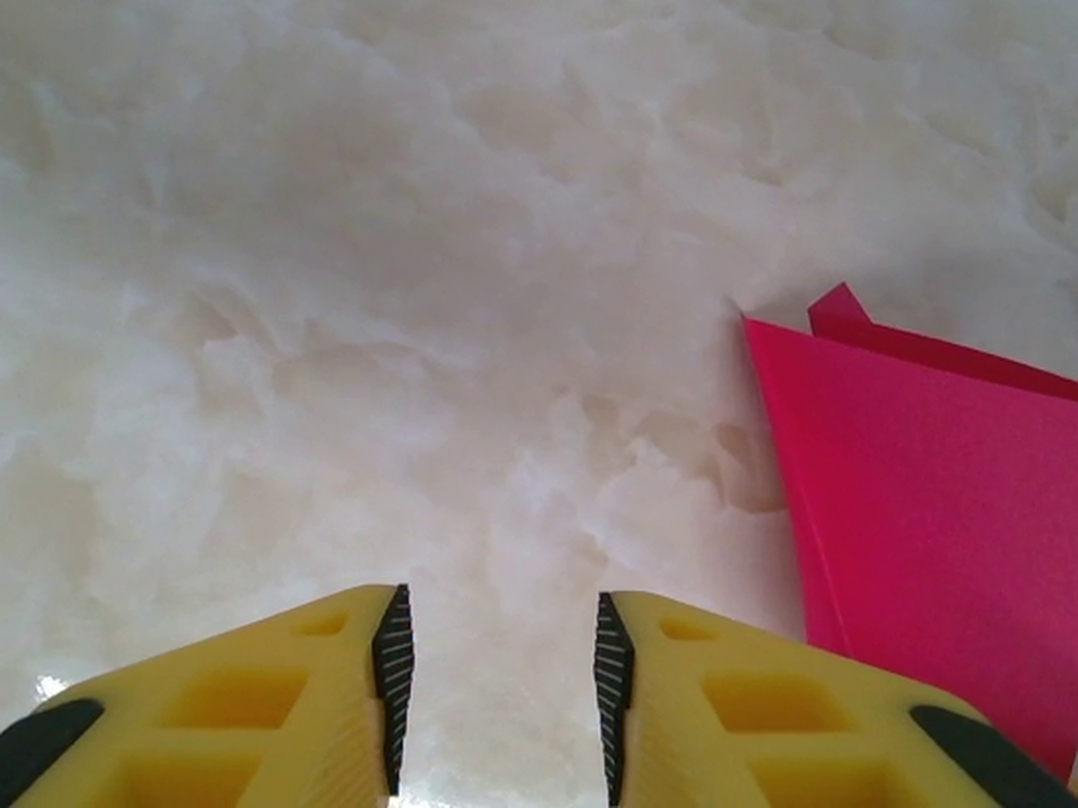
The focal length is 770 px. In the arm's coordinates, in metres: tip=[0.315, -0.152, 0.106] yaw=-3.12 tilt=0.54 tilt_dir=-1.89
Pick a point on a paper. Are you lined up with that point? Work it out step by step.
Paper: at (963, 484)
Going straight down, the gripper lands at: (429, 505)
Error right in the image ≈ 0.139 m
Error up in the image ≈ 0.004 m
Image right, in the arm's axes = (cos(yaw), sin(yaw)) = (cos(-3.12), sin(-3.12)) = (-1.000, -0.022)
Image up, in the arm's axes = (-sin(yaw), cos(yaw)) = (0.022, -1.000)
Move = error right × image right + error up × image up = 0.139 × (-1.000, -0.022) + 0.004 × (0.022, -1.000) = (-0.139, -0.007) m
Target = tip + move = (0.315, -0.152) + (-0.139, -0.007) = (0.176, -0.159) m
Distance to move = √((-0.139)² + (-0.007)²) = 0.139 m
Lined up (within 0.02 m)? 0.139 ≥ 0.02, so no
